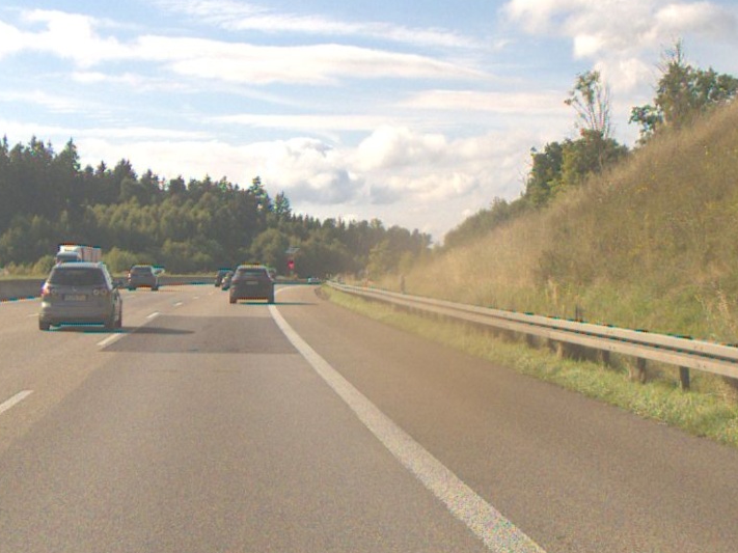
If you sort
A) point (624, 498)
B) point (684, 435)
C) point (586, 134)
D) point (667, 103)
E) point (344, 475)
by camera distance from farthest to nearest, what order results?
point (586, 134), point (667, 103), point (684, 435), point (344, 475), point (624, 498)

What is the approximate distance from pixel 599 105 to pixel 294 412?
46.5 meters

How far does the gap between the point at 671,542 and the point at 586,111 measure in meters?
54.5

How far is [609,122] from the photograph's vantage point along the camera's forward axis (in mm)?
63402

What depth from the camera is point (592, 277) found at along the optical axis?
4013 cm

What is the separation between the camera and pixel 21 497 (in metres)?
11.0

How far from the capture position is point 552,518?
10.5 m

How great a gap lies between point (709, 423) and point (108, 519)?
25.9 ft

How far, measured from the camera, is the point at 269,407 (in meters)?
18.7

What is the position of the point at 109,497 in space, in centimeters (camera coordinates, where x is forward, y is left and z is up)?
(1105, 172, -140)

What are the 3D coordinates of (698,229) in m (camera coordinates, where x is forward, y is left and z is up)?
(35.29, -6.78, 0.92)

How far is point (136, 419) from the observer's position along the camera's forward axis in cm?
1685

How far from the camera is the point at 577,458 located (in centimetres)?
1377

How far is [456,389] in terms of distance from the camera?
21650 mm

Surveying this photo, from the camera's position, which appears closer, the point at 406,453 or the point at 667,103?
the point at 406,453

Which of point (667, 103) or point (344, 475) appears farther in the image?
point (667, 103)

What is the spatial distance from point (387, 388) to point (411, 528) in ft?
37.3

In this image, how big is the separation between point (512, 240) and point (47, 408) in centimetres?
3798

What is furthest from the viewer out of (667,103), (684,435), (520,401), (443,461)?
(667,103)

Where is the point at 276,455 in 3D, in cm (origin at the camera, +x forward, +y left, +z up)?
(1369, 76, -140)

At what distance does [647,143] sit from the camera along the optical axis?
182 feet

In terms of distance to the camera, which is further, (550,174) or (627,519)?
(550,174)

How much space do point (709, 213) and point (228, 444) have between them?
23.5 meters
